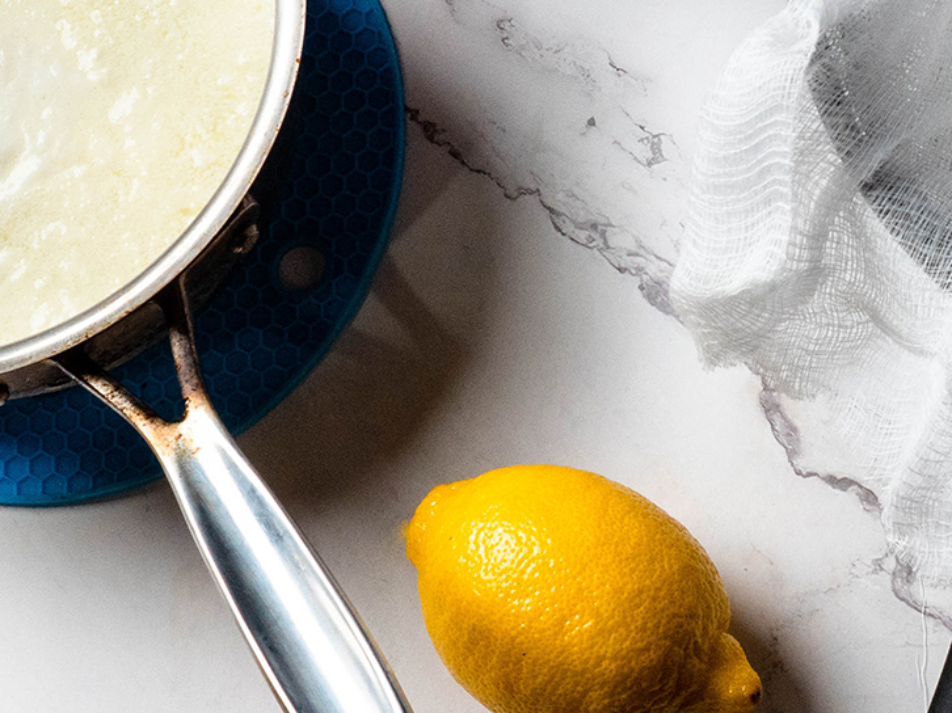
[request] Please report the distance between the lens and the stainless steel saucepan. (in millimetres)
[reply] 478 millimetres or so.
